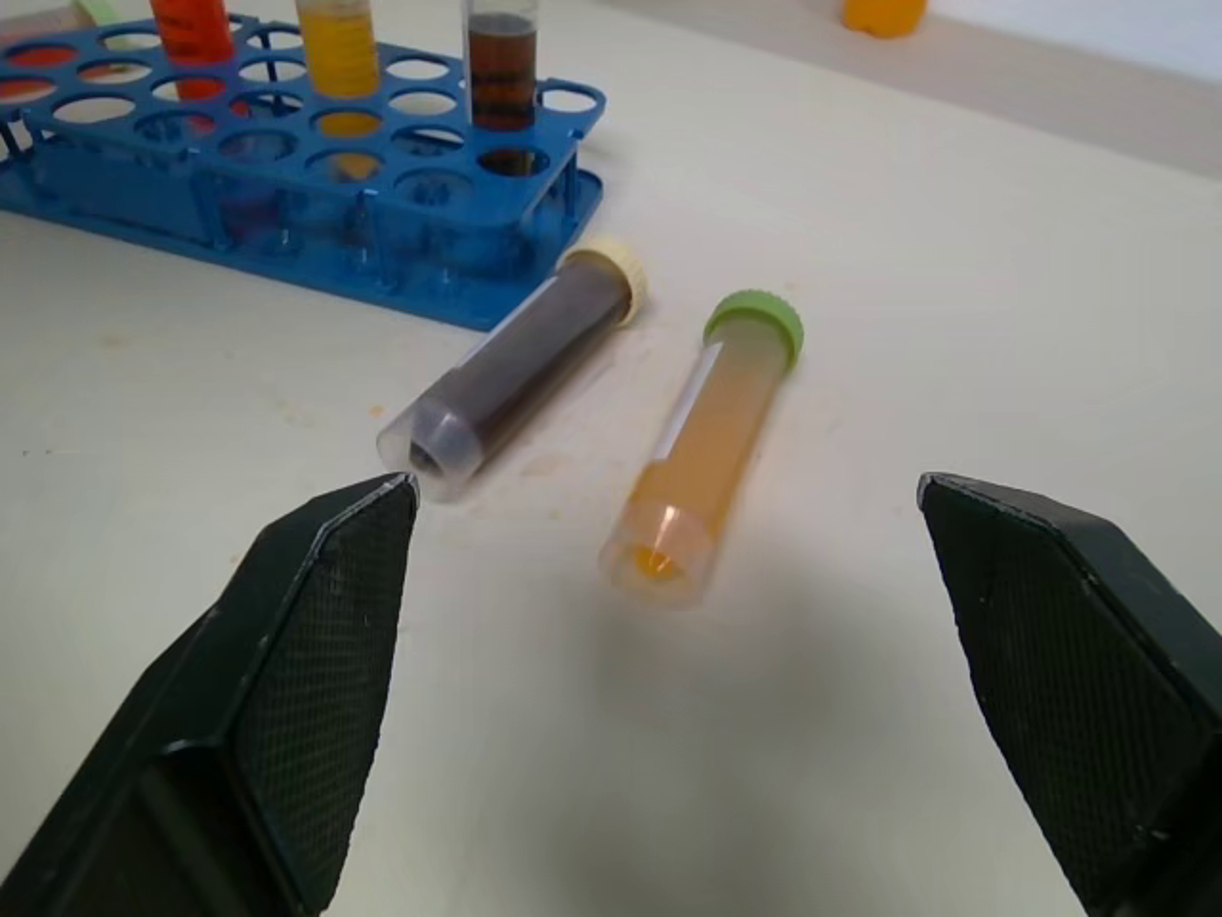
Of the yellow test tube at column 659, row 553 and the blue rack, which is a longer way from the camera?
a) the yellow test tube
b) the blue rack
b) the blue rack
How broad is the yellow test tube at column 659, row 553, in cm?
2.5 centimetres.
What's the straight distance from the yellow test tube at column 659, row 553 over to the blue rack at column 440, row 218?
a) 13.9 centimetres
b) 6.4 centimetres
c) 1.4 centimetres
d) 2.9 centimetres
a) 13.9 centimetres
